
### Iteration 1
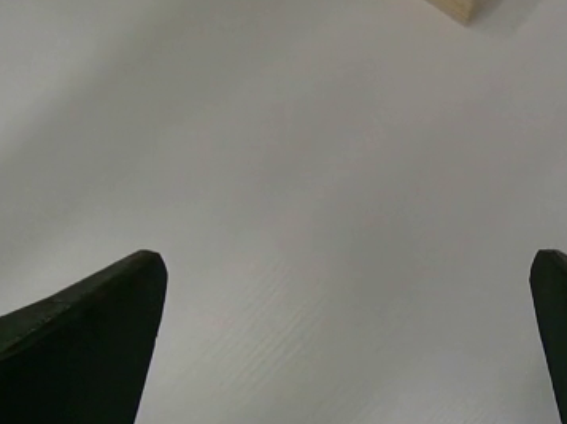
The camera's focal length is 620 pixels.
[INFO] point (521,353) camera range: 40.5 cm
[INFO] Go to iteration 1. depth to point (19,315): 10.9 cm

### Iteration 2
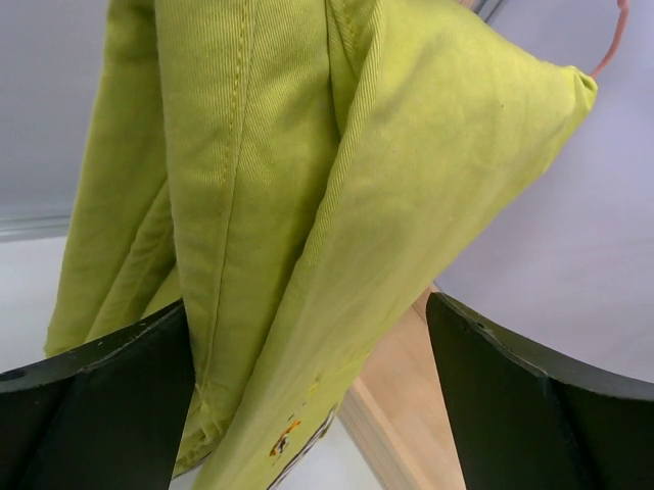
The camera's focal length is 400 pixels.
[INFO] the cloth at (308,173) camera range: 9.4 cm

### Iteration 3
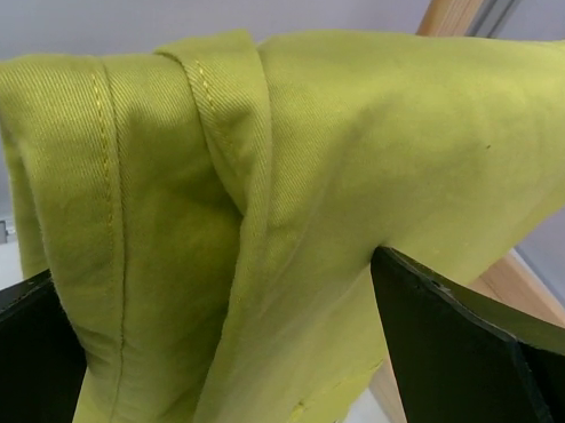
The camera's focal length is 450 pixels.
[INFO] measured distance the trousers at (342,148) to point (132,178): 4.5 cm
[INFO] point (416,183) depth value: 12.4 cm
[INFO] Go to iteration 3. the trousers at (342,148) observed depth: 9.8 cm
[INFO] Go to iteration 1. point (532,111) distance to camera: 43.7 cm
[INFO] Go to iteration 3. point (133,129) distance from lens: 7.5 cm
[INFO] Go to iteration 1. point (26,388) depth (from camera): 9.5 cm
